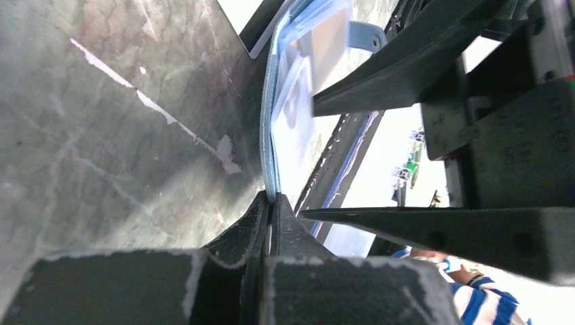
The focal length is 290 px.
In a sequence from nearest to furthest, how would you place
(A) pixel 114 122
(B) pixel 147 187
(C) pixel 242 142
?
1. (A) pixel 114 122
2. (B) pixel 147 187
3. (C) pixel 242 142

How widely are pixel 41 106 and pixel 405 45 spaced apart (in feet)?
0.471

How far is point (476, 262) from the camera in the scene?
0.334 ft

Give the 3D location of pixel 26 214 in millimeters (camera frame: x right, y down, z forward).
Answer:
(-89, 17, 98)

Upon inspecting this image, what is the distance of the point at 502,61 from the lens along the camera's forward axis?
5.06 inches

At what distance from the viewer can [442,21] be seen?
0.385 feet

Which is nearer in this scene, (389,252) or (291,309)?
(291,309)

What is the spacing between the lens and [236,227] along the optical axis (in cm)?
9.6

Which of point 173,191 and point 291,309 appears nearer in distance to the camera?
point 291,309

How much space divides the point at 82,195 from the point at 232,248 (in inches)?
2.90

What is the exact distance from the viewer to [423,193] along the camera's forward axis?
3.280ft

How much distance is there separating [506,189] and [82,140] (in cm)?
16.0

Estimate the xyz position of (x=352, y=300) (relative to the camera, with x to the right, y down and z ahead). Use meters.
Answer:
(0.007, 0.014, 0.031)

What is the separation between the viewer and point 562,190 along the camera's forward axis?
0.288ft

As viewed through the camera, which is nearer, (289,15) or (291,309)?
(291,309)

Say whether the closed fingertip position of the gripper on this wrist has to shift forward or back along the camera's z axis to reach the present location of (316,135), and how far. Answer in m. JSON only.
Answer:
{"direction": "forward", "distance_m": 0.120}

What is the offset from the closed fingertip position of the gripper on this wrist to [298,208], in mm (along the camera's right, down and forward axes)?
(18, 26, 141)

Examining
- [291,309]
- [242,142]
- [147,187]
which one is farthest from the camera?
[242,142]

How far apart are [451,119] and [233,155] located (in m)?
0.123

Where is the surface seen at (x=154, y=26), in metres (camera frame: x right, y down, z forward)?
(-0.052, -0.054, 0.114)

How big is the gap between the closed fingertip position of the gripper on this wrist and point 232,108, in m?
0.057

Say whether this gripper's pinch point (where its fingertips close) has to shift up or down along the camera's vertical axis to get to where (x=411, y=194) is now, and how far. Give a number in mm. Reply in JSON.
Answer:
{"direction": "down", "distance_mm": 87}

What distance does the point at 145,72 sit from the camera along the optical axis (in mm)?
117

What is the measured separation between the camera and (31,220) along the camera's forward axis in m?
0.100

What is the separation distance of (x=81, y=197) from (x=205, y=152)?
62 millimetres

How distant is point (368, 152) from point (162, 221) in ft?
1.110

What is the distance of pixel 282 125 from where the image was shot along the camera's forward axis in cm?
13.0
